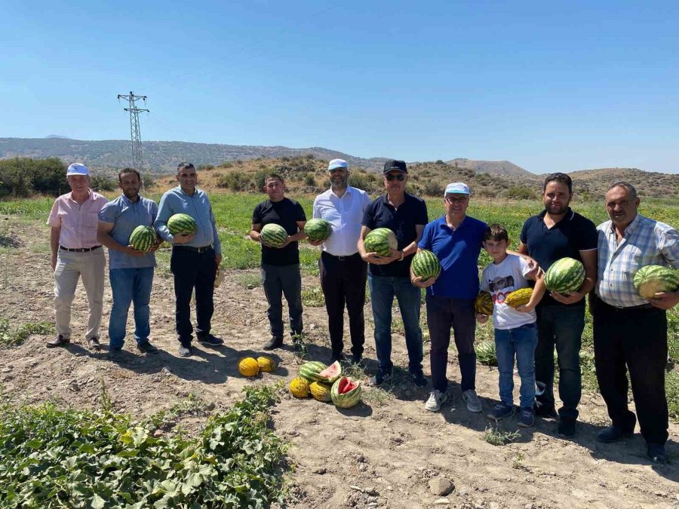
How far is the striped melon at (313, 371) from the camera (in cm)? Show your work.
Edges: (300, 366), (328, 381)
Physical size ≈ 40.0 cm
Size in pixels = √((328 − 300)² + (381 − 366)²) = 32 px
Focal length ≈ 440 px
Distance from the camera = focal length × physical size / size in pixels = 440 × 40.0 / 32 = 550.0 cm
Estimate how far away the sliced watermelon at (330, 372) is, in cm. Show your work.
Edges: (319, 377), (340, 362)
Physical size ≈ 31.7 cm
Size in pixels = √((340 − 319)² + (377 − 362)²) = 26 px
Distance from the camera = focal length × physical size / size in pixels = 440 × 31.7 / 26 = 536.5 cm
